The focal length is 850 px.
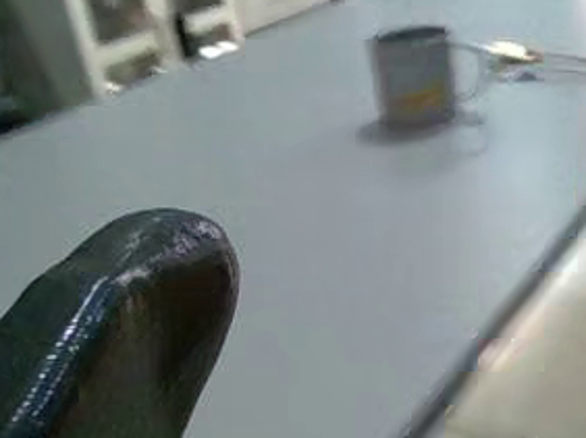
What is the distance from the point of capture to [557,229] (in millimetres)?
511

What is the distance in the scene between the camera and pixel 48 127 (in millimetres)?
983

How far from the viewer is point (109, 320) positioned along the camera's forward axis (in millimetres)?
76

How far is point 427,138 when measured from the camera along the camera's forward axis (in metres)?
0.72

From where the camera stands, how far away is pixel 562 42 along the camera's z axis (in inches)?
36.43

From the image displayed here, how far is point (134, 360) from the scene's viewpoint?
0.260ft

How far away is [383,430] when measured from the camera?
37.2cm

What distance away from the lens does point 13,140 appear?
0.96 m

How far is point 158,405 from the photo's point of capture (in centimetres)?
8.5
